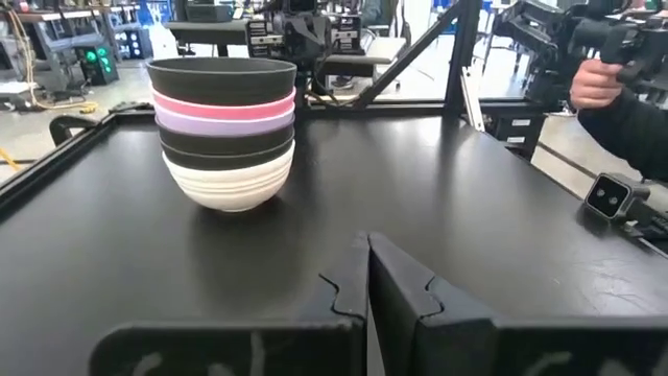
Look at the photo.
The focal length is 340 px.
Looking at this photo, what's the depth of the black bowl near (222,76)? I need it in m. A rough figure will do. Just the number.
0.30
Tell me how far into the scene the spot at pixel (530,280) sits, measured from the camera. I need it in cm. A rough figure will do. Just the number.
31
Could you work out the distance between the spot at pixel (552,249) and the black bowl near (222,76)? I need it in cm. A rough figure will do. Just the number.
37
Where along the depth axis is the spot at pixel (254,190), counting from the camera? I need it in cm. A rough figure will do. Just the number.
36
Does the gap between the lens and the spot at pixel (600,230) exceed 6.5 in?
Yep.
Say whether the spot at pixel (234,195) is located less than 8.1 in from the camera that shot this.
Nope.
